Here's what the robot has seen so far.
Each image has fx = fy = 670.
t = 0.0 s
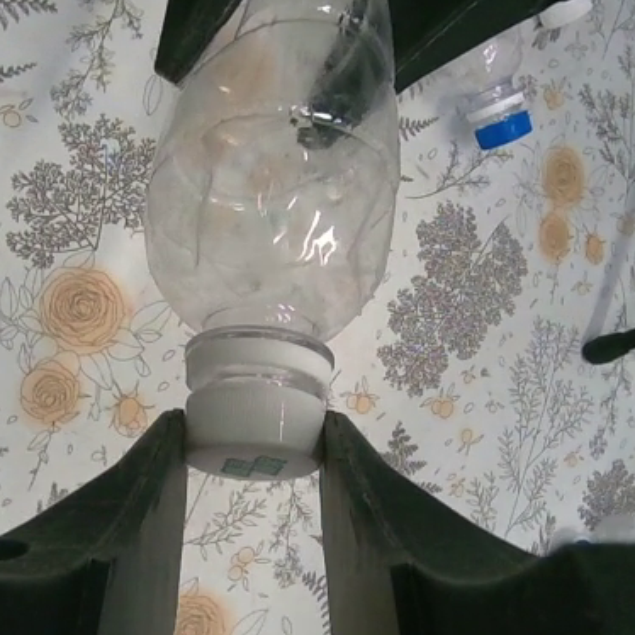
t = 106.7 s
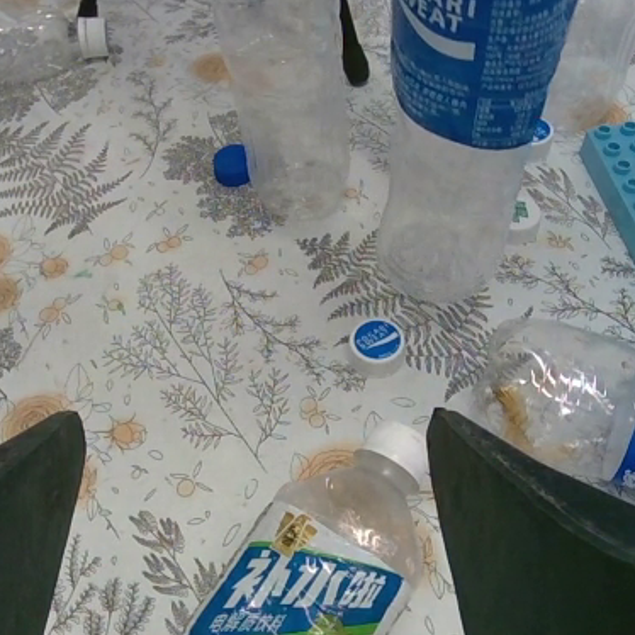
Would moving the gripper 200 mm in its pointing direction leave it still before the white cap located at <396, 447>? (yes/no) no
